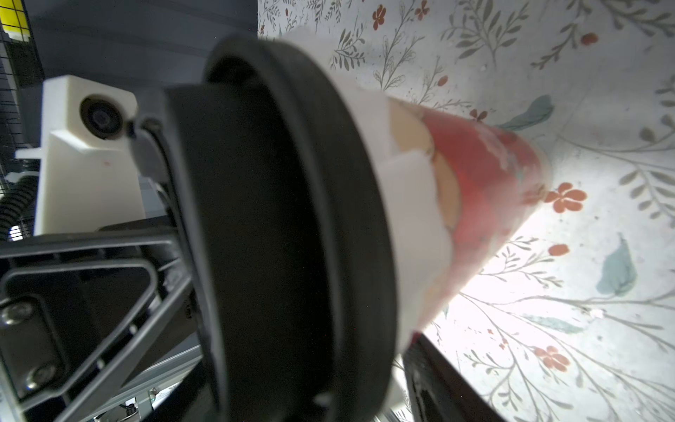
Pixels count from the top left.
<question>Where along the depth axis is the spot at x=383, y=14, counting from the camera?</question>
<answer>21.4 cm</answer>
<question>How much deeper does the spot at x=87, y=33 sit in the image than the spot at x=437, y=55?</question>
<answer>15.3 cm</answer>
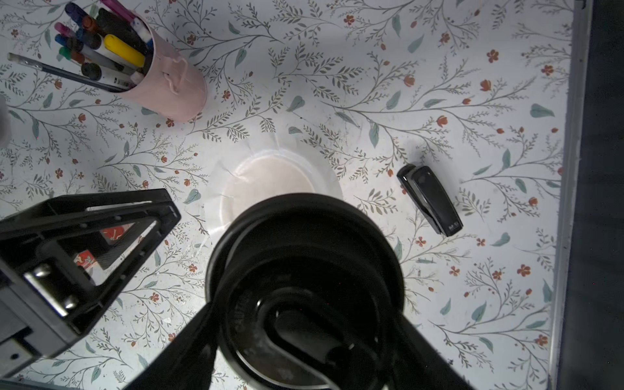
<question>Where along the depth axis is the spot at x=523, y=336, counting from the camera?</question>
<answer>32.1 cm</answer>
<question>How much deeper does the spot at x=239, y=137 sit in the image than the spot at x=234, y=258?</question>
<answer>28.0 cm</answer>
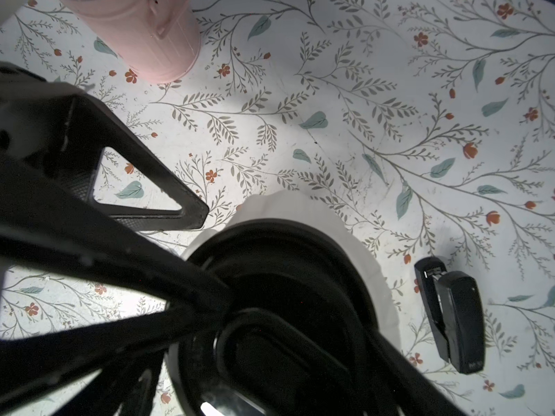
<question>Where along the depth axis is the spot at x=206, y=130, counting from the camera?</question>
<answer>26.6 cm</answer>
